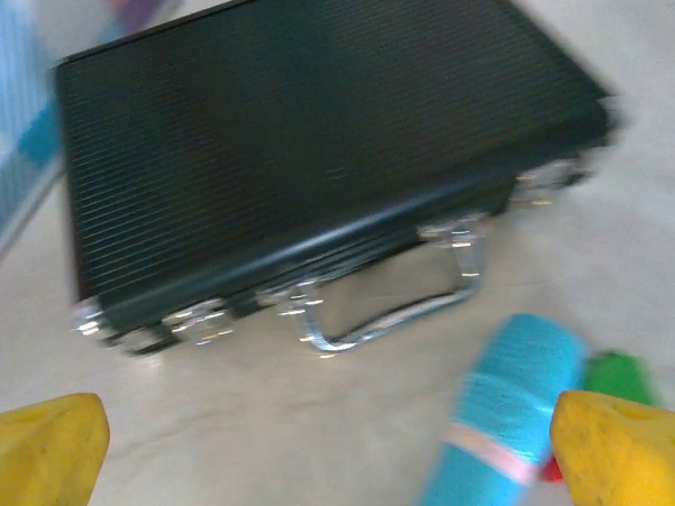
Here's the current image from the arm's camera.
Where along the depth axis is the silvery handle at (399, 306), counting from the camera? 248 millimeters
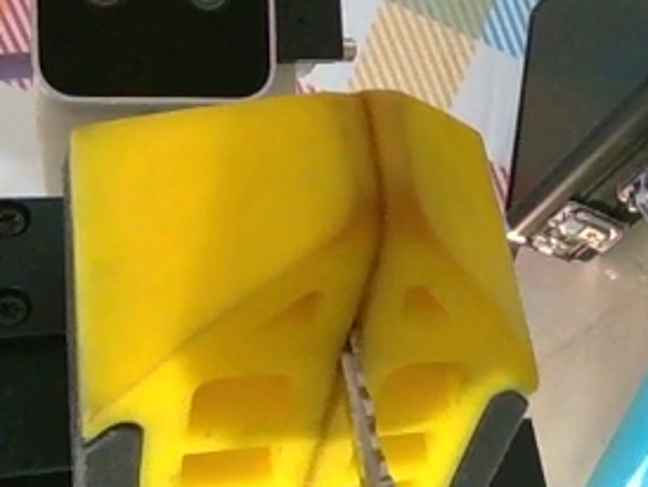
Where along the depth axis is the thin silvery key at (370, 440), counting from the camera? 91 millimeters
